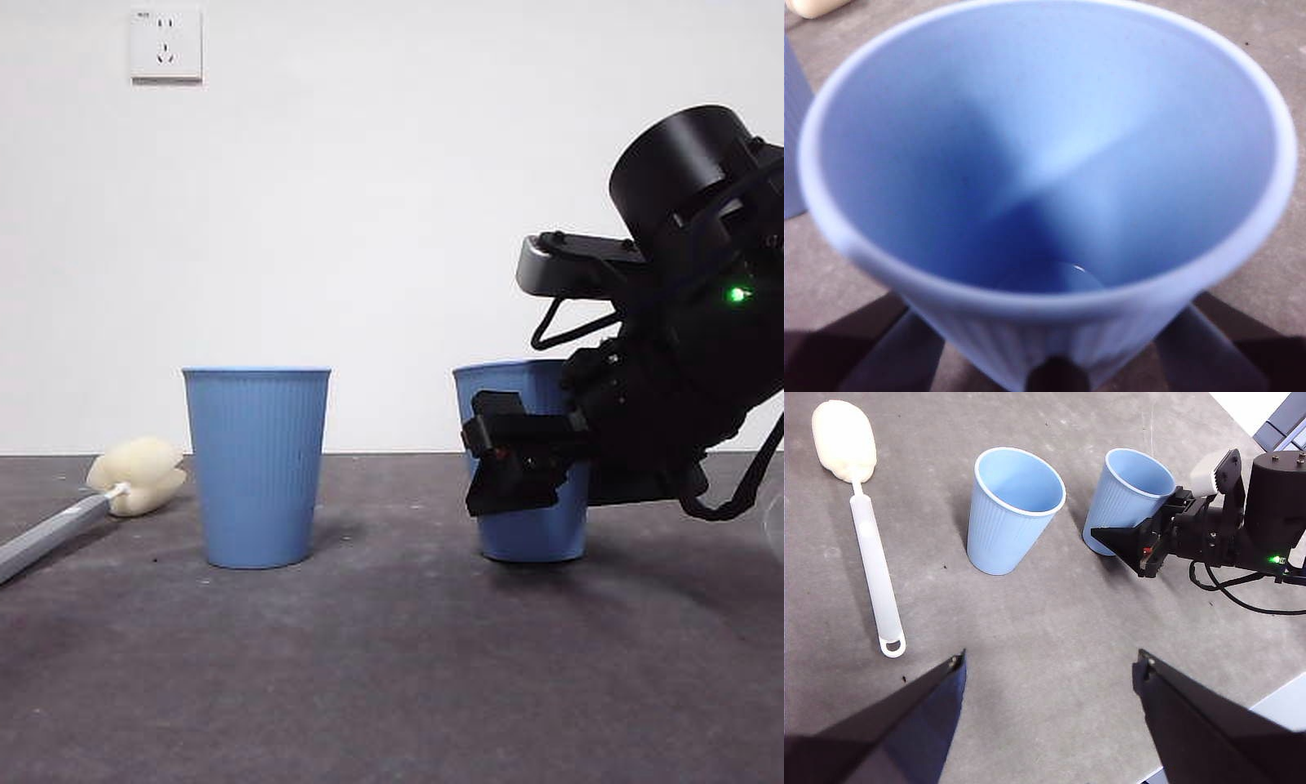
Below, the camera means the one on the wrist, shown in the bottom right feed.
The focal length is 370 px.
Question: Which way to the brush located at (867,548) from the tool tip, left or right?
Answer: Left.

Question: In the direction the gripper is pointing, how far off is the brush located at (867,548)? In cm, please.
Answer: About 21 centimeters.

